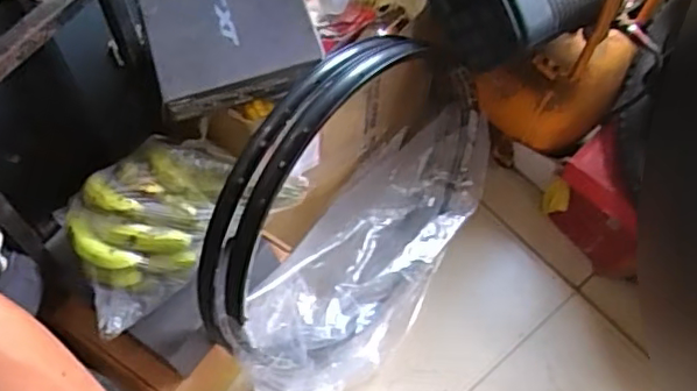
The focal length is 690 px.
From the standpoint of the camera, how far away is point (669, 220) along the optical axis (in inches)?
52.89

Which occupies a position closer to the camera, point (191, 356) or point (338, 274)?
point (191, 356)

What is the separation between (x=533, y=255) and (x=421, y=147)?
36.5 cm

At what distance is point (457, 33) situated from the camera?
42.77 inches

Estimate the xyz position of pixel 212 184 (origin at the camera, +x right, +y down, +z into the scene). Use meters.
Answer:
(-0.197, -0.016, 0.995)

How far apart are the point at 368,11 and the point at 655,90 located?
53.2 cm

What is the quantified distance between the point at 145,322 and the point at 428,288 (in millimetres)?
601

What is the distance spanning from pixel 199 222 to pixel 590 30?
748 mm

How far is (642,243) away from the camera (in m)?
1.347

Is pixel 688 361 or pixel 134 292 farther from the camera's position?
pixel 688 361

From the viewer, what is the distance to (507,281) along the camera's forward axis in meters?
1.421

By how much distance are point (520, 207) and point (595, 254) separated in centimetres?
17.7

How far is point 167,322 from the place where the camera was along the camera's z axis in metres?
1.026

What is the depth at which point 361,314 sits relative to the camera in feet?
4.099

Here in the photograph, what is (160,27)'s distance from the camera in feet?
3.202

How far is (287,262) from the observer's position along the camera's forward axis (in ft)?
3.641

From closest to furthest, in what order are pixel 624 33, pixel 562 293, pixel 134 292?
pixel 134 292, pixel 624 33, pixel 562 293

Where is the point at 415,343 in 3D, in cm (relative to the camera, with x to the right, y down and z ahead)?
(13.1, 29.1, 134.6)

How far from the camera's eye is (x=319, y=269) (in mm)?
1243

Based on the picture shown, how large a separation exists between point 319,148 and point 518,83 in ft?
1.384

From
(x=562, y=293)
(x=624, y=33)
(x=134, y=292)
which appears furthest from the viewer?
(x=562, y=293)

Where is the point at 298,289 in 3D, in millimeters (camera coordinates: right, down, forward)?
(-88, 166, 1217)

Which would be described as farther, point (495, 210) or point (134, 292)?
point (495, 210)
